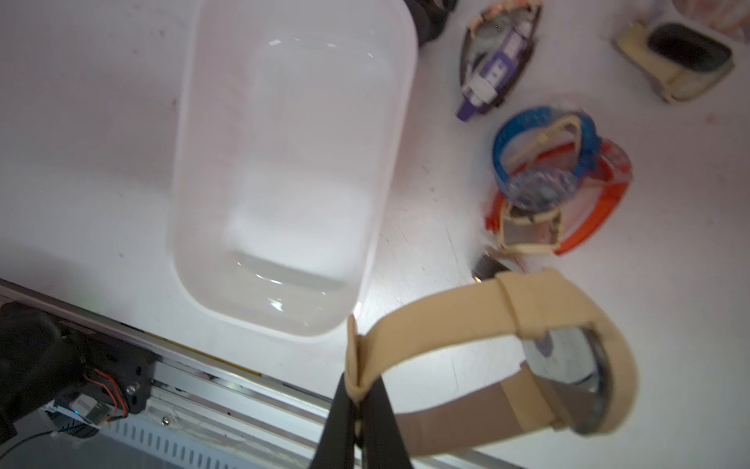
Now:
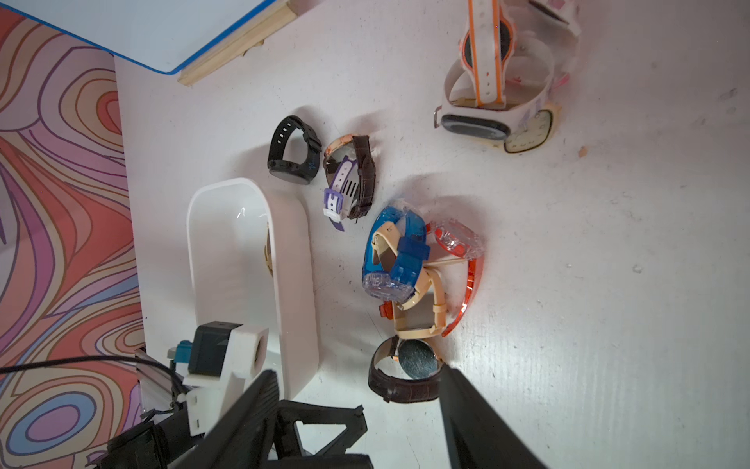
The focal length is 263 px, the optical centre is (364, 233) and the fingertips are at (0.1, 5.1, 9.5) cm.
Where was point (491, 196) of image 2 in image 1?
[626, 134]
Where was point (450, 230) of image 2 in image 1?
[617, 148]
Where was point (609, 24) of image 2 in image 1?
out of view
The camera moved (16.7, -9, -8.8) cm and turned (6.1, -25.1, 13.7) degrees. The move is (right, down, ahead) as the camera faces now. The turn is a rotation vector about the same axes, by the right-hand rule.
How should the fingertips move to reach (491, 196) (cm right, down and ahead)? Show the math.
Same point in image 1: (626, 134)
Lens distortion: small
Without the rotation = (626, 134) rotated by (-6.1, 25.1, -13.7) degrees = (949, -35)
Shift in x = 949 − 491 = 458 px
Pixels from centre = 949 − 364 = 585 px
Depth = (focal length × move right − pixels from centre × move ahead) ÷ shift = (263 × 16.7 − 585 × (-8.8)) ÷ 458 = (4392.1 − (-5148)) ÷ 458 = 9540.1 ÷ 458 = 20.8 cm
Right of the camera = (x − centre x) × depth ÷ focal length = (491 − 364) × 20.8 ÷ 263 = 10.0 cm
Down from the camera = (y − centre y) × depth ÷ focal length = (196 − 233) × 20.8 ÷ 263 = -2.9 cm
Offset = (right, down, depth) − fingertips = (10.0, -2.9, 20.8) − (0.1, 5.1, 9.5) = (9.9, -8.0, 11.3) cm
Is that point where the fingertips would close? no
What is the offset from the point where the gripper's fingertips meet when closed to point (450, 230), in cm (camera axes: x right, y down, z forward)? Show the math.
Same point in image 1: (617, 148)
Lens distortion: small
Without the rotation = (617, 148) rotated by (-6.1, 25.1, -13.7) degrees = (934, -4)
Shift in x = 934 − 450 = 484 px
Pixels from centre = 934 − 364 = 570 px
Depth = (focal length × move right − pixels from centre × move ahead) ÷ shift = (263 × 16.7 − 570 × (-8.8)) ÷ 484 = (4392.1 − (-5016)) ÷ 484 = 9408.1 ÷ 484 = 19.4 cm
Right of the camera = (x − centre x) × depth ÷ focal length = (450 − 364) × 19.4 ÷ 263 = 6.3 cm
Down from the camera = (y − centre y) × depth ÷ focal length = (230 − 233) × 19.4 ÷ 263 = -0.2 cm
Offset = (right, down, depth) − fingertips = (6.3, -0.2, 19.4) − (0.1, 5.1, 9.5) = (6.2, -5.3, 9.9) cm
Is that point where the fingertips would close? no
